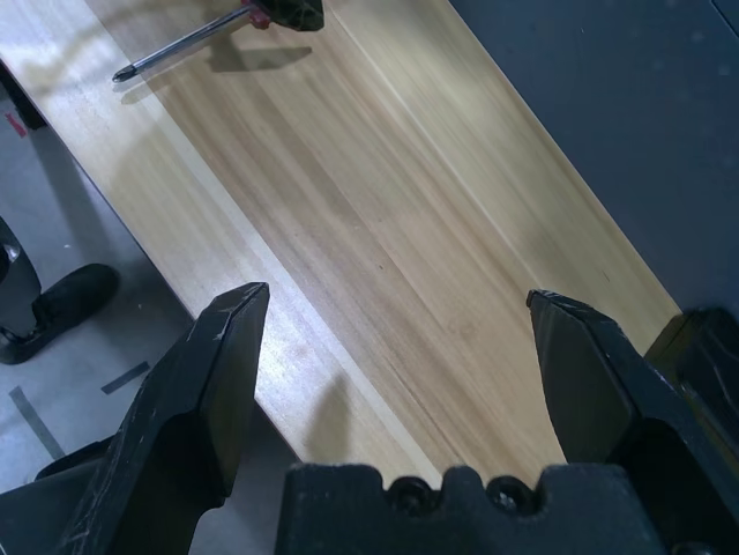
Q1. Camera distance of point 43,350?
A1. Roughly 66.1cm.

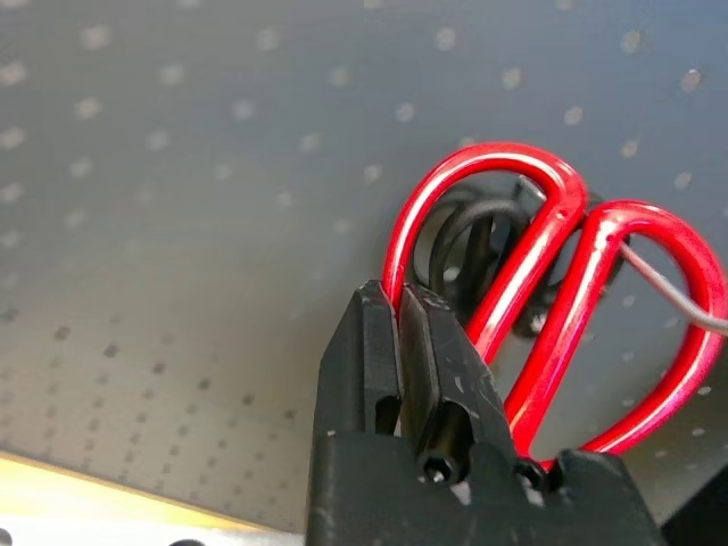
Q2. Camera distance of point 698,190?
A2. Roughly 15.0cm.

